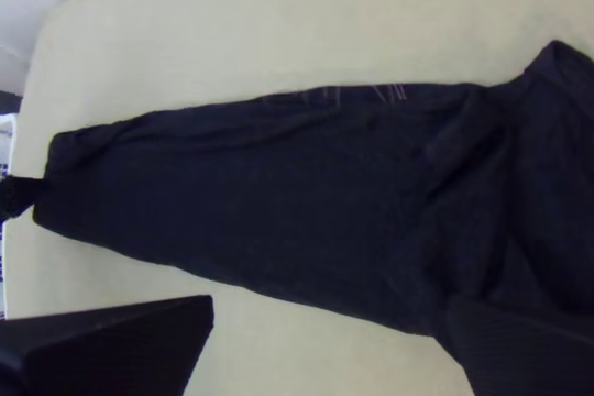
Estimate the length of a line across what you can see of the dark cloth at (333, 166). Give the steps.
Real size ≈ 18.4 cm
Opposite edges: (326, 87), (346, 314)
Size in the image = √((346 − 326)² + (314 − 87)²) = 228 px
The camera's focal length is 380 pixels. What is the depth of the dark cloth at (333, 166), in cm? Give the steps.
Distance = focal length × real size ÷ size in the image = 380 × 18.4 ÷ 228 = 30.7 cm
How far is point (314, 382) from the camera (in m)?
0.306
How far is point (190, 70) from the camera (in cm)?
36.5
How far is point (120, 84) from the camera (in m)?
0.408
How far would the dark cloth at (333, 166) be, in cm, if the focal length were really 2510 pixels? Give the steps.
Distance = focal length × real size ÷ size in the image = 2510 × 18.4 ÷ 228 = 202.6 cm
